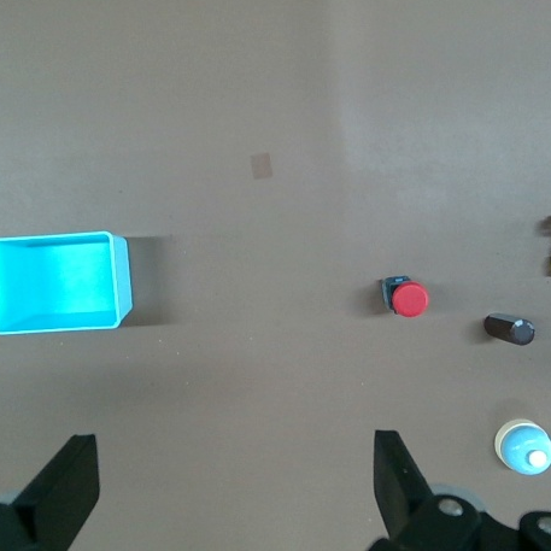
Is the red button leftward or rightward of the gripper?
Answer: It's right for the red button.
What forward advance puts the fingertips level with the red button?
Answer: 13.4 inches ahead.
